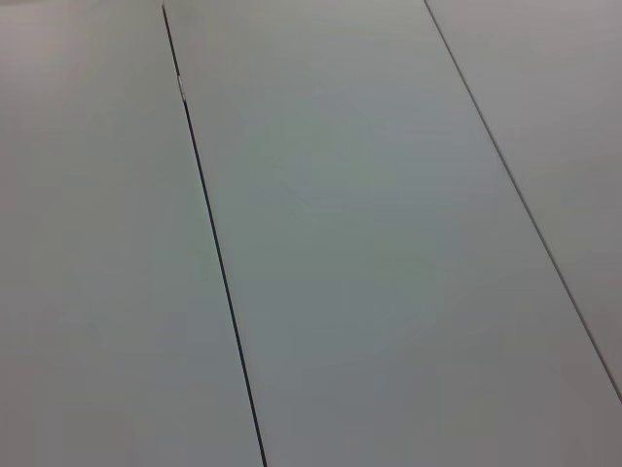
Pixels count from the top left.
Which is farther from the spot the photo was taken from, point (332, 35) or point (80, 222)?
point (332, 35)
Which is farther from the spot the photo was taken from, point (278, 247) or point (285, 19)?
point (285, 19)
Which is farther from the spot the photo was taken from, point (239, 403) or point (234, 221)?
point (234, 221)
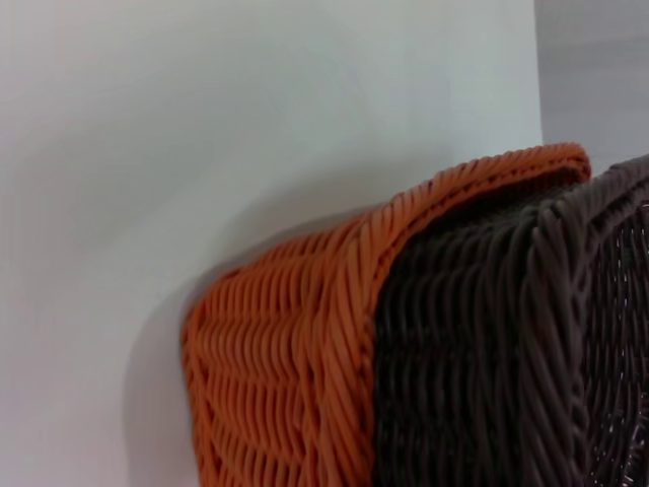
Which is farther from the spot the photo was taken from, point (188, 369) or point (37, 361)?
point (188, 369)
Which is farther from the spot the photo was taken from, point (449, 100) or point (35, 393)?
point (449, 100)
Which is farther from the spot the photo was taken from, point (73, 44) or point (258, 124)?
point (258, 124)
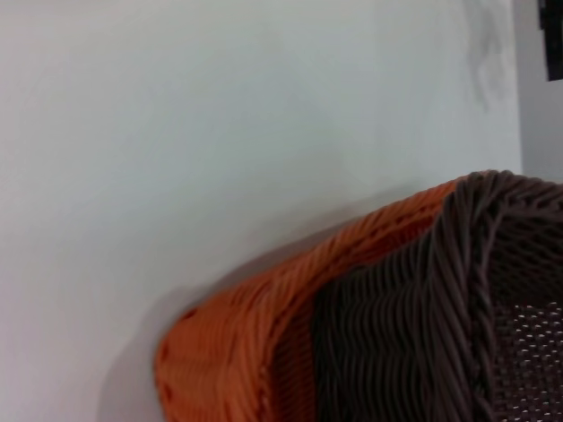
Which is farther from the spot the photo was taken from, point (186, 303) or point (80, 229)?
point (186, 303)
